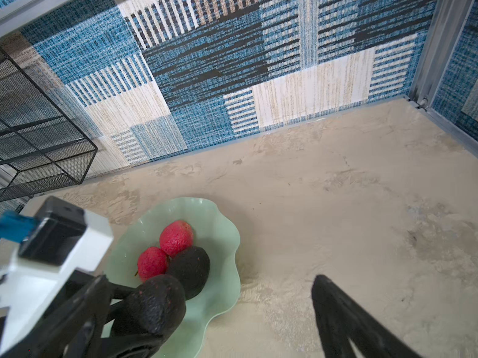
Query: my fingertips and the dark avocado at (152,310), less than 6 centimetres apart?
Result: no
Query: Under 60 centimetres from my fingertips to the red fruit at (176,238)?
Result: yes
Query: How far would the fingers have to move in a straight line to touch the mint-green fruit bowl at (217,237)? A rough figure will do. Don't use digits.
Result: twenty-five centimetres
